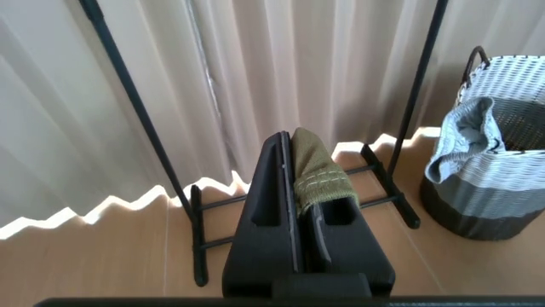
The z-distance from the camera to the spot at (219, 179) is 113.5 centimeters.
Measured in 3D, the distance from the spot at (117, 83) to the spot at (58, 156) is 36.9 centimeters.
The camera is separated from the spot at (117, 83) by 77.2 centimeters.
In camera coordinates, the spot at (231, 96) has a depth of 86.6 centimeters.
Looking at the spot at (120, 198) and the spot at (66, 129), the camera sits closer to the spot at (66, 129).
